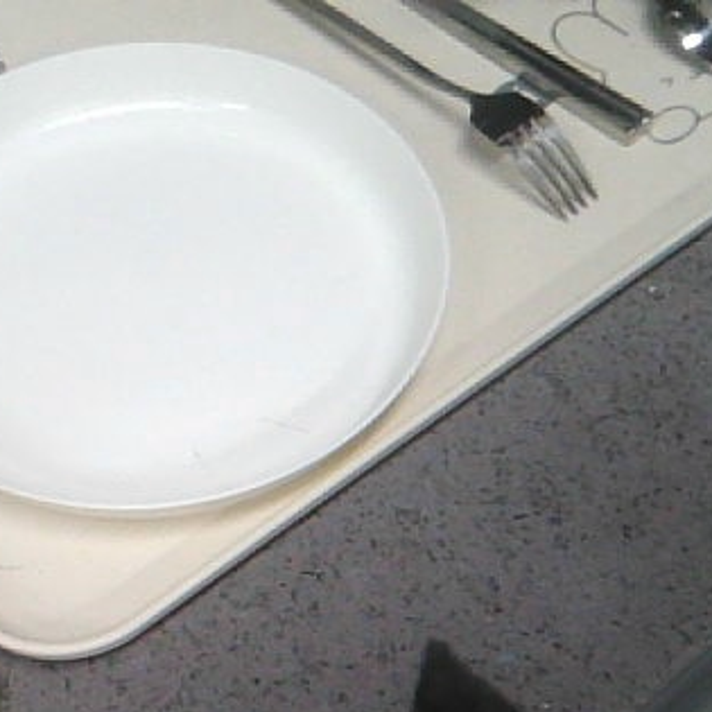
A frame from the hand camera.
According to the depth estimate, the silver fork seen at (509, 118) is 363 millimetres from the camera.
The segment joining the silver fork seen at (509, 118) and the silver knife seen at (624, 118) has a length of 48 millimetres.
